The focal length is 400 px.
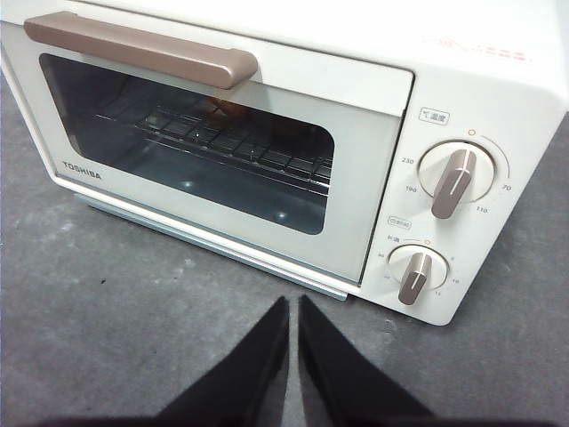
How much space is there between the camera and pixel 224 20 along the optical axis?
0.203 meters

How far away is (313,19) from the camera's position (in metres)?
0.208

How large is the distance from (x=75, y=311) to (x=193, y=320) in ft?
0.292

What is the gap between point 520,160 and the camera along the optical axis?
0.185m

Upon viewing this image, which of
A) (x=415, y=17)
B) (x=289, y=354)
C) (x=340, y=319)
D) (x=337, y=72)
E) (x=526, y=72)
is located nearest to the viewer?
(x=289, y=354)

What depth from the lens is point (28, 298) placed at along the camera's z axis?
0.310m

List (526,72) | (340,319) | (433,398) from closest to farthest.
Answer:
(526,72), (433,398), (340,319)

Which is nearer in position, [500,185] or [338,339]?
[338,339]

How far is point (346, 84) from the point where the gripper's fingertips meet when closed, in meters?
0.120

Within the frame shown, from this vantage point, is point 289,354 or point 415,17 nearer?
point 289,354

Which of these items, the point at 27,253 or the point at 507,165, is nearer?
the point at 507,165

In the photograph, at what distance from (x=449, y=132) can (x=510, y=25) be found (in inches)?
3.13

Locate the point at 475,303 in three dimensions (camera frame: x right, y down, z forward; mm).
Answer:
(150, 75, 329)

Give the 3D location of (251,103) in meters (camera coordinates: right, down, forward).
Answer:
(-0.023, -0.061, 0.227)

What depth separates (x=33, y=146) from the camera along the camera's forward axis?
455 millimetres

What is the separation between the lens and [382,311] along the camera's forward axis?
319mm

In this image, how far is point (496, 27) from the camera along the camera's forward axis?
0.211 metres

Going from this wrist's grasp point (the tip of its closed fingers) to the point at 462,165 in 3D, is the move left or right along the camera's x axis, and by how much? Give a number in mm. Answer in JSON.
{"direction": "right", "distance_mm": 77}

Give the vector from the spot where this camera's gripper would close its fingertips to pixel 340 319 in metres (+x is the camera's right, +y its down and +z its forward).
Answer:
(0.037, 0.054, 0.188)

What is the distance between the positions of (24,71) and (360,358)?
0.317m

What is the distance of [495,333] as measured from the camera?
1.014 feet

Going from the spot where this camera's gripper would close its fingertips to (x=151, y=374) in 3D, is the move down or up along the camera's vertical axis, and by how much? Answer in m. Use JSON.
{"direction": "down", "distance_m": 0.080}

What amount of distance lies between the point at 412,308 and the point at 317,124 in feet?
0.480

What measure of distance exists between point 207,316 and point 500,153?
0.227m

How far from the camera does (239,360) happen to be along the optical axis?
82 millimetres

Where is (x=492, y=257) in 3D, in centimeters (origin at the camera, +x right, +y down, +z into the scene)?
(18.3, 4.1, 36.8)

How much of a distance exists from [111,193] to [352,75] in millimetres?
242
